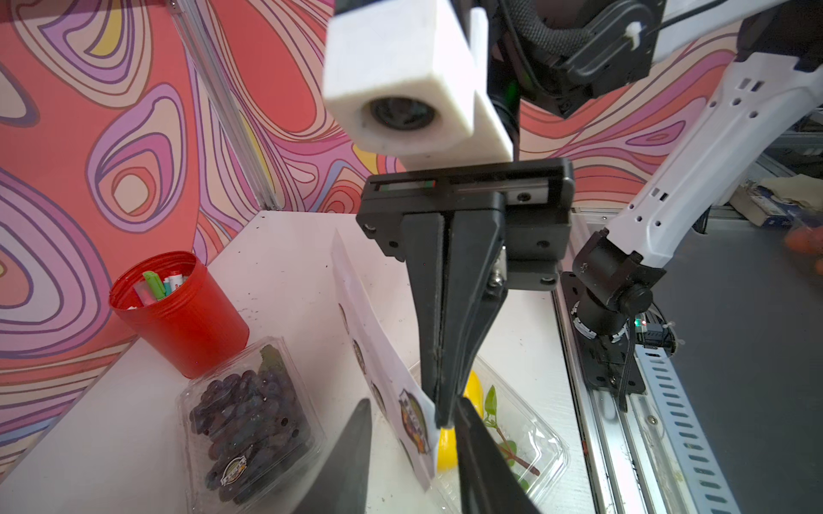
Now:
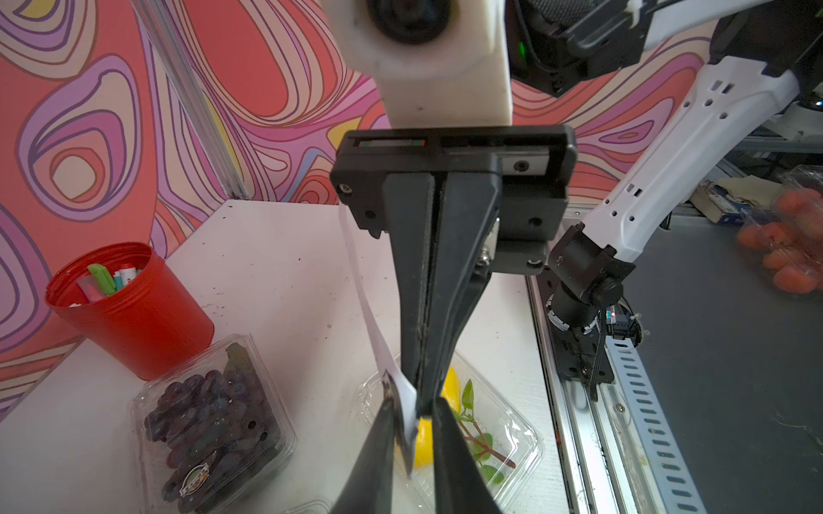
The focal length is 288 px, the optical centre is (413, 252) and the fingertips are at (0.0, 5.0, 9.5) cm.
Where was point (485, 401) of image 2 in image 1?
[508, 408]
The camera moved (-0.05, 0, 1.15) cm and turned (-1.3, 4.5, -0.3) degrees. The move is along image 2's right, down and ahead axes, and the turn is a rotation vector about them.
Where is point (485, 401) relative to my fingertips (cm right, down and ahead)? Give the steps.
In image 1: (508, 408)
Lens distortion: small
With the camera's turn undone = (508, 408) rotated by (1.3, -4.5, 0.3) degrees = (482, 397)
Shift in y = 397 - 401 = -4 px, too small to triangulate
Estimated depth ≈ 32.1 cm
Right of the camera ≈ 8.0 cm
Down from the camera ≈ 15.7 cm
From the fingertips = (right, down, depth) - fingertips = (8.0, 15.7, 32.1) - (0.0, 5.0, 9.5) = (8.0, 10.7, 22.6) cm
Between the fingers? no
